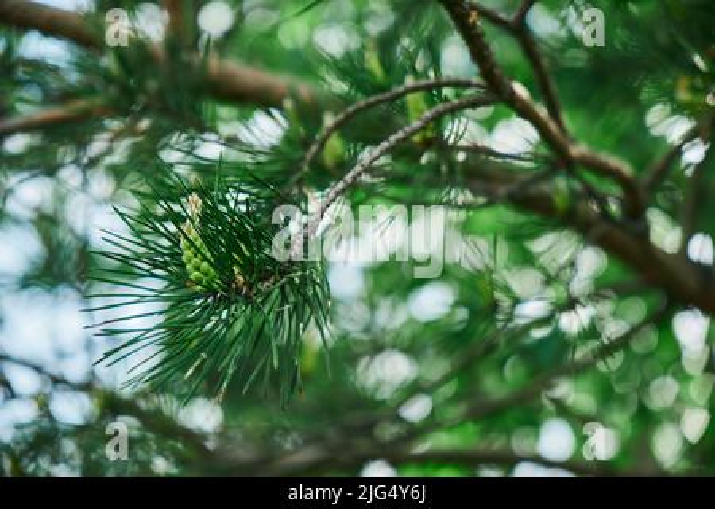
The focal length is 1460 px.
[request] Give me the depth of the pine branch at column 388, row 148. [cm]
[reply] 73 cm
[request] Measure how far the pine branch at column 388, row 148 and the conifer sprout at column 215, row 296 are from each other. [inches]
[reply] 5 in
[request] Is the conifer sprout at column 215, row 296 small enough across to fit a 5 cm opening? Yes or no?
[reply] no
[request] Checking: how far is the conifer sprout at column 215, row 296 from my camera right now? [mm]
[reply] 657 mm
